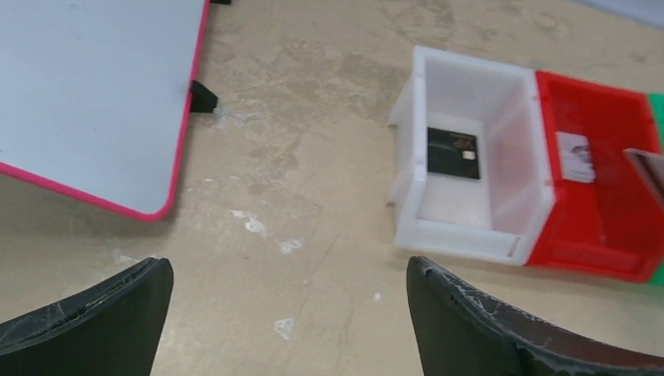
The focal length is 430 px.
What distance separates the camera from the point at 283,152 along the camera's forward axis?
16.30 inches

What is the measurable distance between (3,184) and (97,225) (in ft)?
0.291

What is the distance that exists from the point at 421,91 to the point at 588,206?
0.231 m

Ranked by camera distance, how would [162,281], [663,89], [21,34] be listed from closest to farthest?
[162,281] → [21,34] → [663,89]

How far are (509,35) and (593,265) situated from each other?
0.308 m

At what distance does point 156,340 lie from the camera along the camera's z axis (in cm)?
13.0

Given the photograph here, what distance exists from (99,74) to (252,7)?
0.740 ft

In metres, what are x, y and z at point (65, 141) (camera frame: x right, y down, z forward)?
(-0.183, -0.032, 0.283)

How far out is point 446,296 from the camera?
4.30 inches

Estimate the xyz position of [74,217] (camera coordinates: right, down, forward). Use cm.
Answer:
(-21.7, 2.5, 34.6)

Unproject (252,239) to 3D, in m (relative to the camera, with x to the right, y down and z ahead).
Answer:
(-0.070, 0.045, 0.370)

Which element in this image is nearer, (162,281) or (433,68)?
(162,281)

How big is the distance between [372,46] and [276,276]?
289 mm

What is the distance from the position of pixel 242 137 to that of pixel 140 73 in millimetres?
107

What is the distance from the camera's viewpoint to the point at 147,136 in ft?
1.120

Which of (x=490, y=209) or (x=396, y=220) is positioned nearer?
(x=396, y=220)

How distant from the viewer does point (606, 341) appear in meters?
0.398

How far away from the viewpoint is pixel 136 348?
4.48 inches

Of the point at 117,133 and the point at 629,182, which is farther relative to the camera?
the point at 629,182

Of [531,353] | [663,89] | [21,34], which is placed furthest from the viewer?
[663,89]

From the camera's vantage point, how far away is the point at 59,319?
0.277ft

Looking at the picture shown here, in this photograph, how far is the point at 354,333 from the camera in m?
0.354

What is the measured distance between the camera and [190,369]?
1.041ft
